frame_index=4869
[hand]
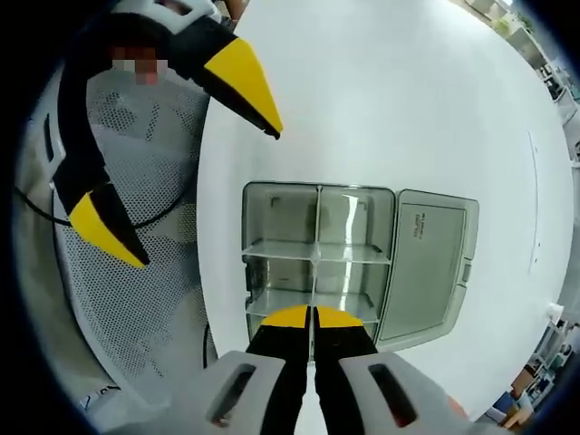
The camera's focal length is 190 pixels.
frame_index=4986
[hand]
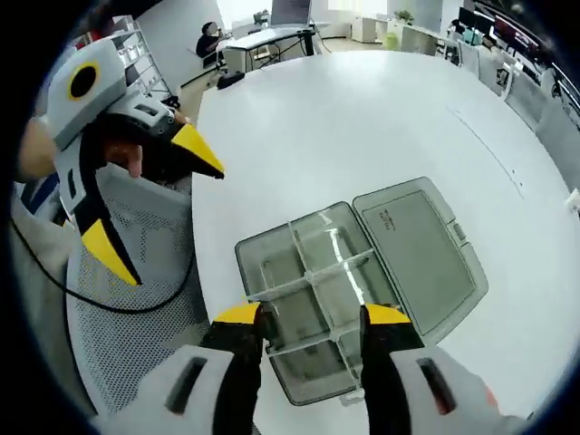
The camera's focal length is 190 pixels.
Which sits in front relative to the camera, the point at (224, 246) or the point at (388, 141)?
the point at (224, 246)
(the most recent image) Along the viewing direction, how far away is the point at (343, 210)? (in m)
0.186 metres
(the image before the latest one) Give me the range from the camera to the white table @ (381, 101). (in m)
0.169 metres
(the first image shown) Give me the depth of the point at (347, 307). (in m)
0.161 metres
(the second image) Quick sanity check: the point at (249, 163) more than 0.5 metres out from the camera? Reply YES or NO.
NO
